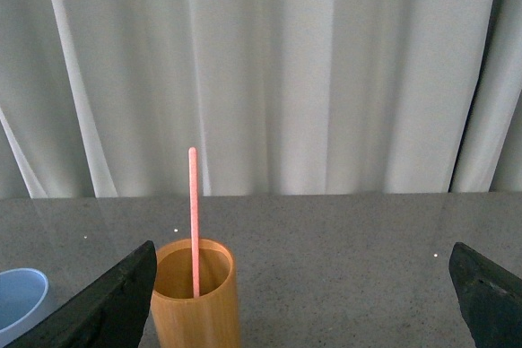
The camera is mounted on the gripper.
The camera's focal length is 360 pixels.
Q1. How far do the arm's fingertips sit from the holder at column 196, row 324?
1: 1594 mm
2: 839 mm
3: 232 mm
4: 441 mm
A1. 3

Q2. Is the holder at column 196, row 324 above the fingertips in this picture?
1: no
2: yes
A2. 1

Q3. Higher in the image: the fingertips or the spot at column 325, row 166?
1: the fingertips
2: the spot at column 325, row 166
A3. 2

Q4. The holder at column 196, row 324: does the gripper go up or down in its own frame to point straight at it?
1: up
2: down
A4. 2

